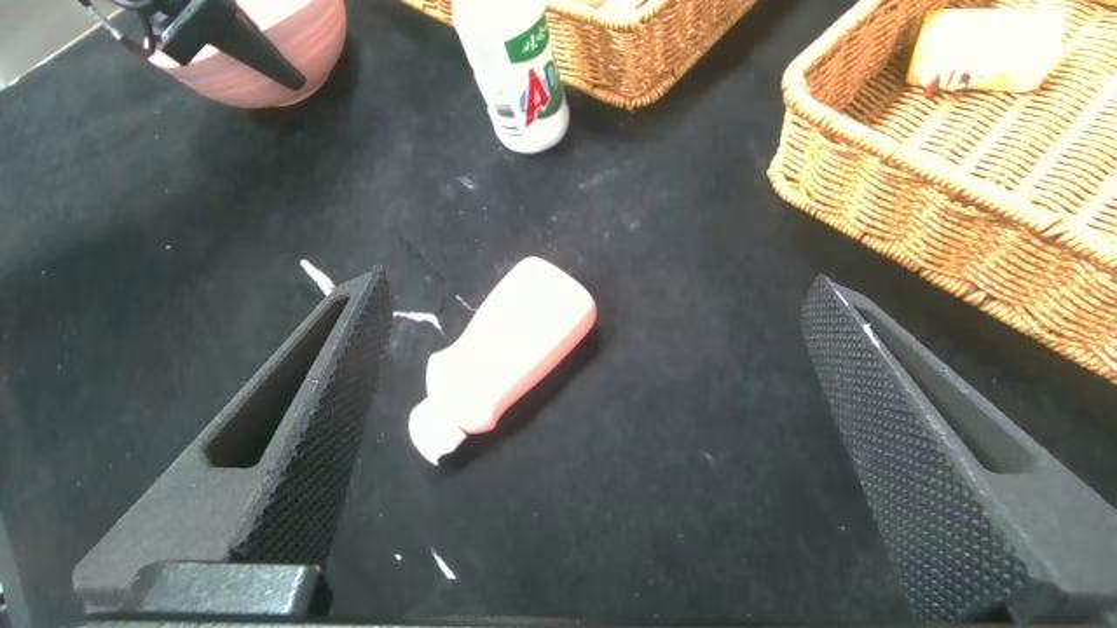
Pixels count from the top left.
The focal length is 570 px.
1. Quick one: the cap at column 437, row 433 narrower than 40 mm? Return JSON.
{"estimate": true}
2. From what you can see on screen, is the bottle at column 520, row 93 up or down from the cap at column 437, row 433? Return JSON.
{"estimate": "up"}
